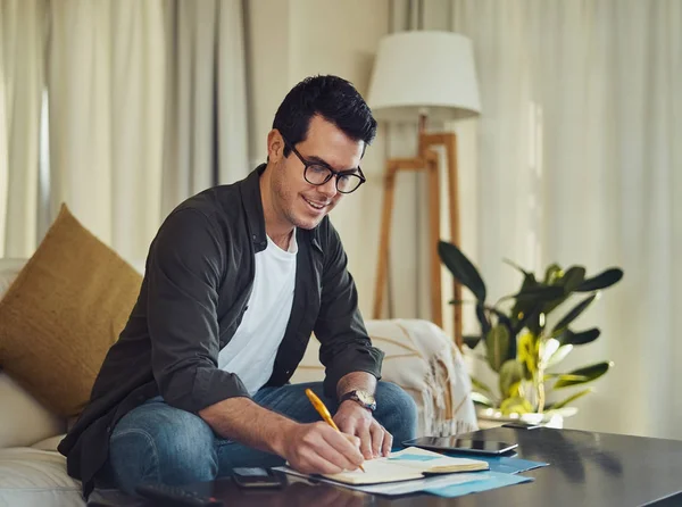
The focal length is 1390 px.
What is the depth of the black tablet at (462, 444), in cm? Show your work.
Edge pixels: (406, 441), (515, 450)
True size across the view ≈ 15.1 cm
Size in the image = √((515 − 406)² + (450 − 441)²) = 109 px
Distance = focal length × true size / size in the image = 1390 × 15.1 / 109 = 192.6 cm
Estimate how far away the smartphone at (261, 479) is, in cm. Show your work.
Edge pixels: (232, 478), (284, 478)
True size across the view ≈ 6.3 cm
Size in the image = 284 − 232 = 52 px
Distance = focal length × true size / size in the image = 1390 × 6.3 / 52 = 168.4 cm
